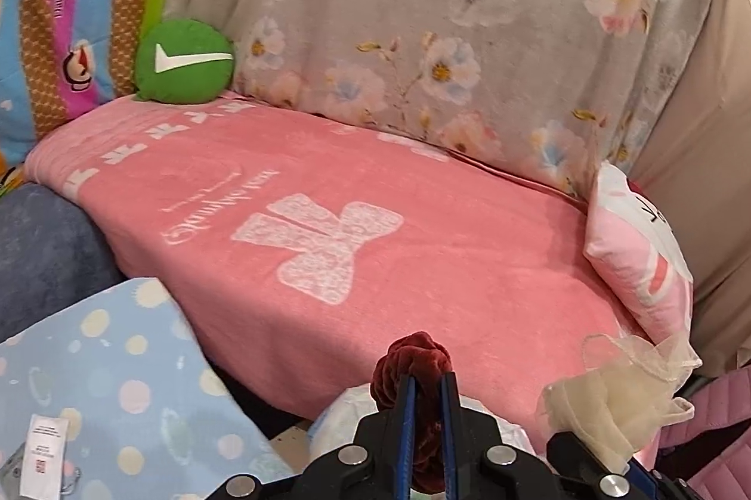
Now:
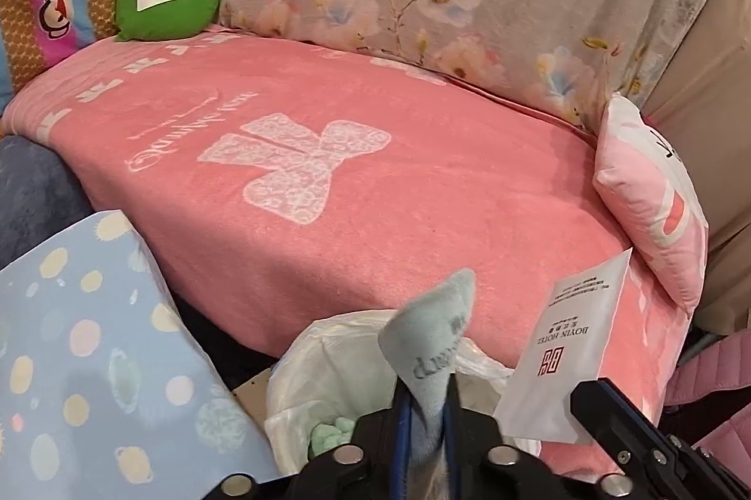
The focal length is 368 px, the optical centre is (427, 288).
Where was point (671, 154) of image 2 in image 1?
[656, 217]
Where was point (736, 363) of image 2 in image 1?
[724, 402]
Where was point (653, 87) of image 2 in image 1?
[639, 153]
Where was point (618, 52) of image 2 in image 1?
[605, 122]
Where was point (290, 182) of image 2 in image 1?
[318, 264]
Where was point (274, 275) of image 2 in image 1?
[307, 347]
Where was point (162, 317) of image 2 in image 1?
[210, 382]
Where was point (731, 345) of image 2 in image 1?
[720, 387]
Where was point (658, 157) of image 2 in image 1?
[643, 223]
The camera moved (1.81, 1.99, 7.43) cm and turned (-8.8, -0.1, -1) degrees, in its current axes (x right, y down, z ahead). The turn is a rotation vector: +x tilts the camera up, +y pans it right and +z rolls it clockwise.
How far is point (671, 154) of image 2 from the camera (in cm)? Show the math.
In image 1: (656, 217)
Lens distortion: too large to triangulate
Depth by eye ≈ 60.2 cm
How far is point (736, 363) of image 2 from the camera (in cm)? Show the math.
In image 1: (724, 402)
Lens distortion: too large to triangulate
Depth by eye ≈ 58.5 cm
